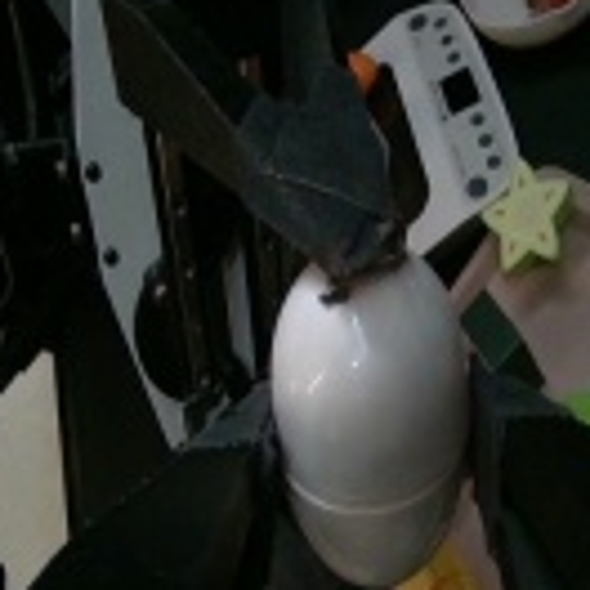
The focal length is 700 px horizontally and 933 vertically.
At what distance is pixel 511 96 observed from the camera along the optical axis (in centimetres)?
44.6

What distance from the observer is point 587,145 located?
1.305 ft

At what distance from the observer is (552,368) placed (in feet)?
1.19

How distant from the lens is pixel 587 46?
16.63 inches

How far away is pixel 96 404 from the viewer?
0.62 m

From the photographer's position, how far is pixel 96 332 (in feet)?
2.18

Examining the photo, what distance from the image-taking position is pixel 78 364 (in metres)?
0.66

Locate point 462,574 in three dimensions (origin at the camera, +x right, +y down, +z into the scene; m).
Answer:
(0.082, 0.102, 0.336)

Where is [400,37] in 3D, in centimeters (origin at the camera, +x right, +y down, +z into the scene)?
(7.2, -13.1, 47.7)

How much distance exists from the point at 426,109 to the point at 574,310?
138 mm

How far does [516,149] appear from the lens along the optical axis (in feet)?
1.32

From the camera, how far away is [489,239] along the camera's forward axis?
1.315 ft

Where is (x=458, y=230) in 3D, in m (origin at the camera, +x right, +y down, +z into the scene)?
(0.094, -0.028, 0.401)
